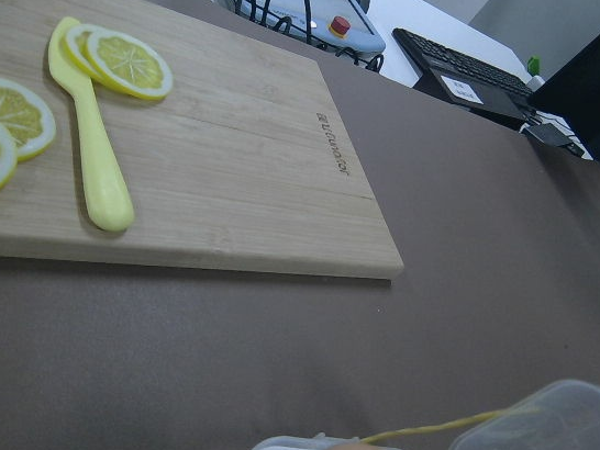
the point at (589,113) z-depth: 859 mm
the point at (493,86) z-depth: 1086 mm
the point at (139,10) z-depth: 389 mm
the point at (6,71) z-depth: 284 mm
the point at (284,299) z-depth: 309 mm
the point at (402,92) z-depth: 602 mm
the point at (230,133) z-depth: 354 mm
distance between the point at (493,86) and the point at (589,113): 263 mm
